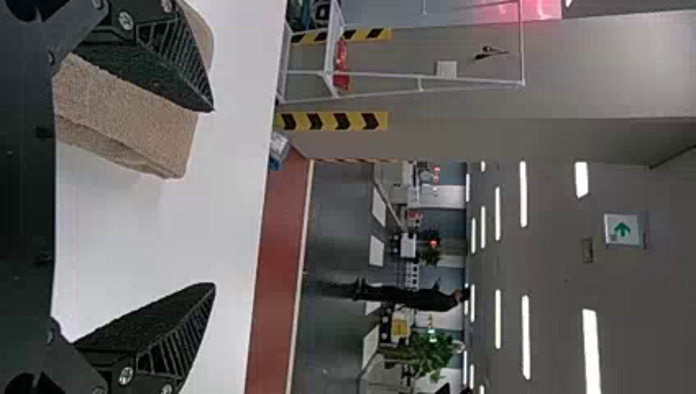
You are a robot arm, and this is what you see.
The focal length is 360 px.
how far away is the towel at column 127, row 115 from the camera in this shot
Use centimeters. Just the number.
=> 31.2
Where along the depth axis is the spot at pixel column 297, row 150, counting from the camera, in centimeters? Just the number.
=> 299.2
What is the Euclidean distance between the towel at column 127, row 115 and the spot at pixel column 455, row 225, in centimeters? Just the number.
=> 1216.7
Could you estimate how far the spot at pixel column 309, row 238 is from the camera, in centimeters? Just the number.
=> 331.8
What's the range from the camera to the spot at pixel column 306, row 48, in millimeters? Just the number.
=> 2527
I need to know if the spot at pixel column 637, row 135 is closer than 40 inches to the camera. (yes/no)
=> no
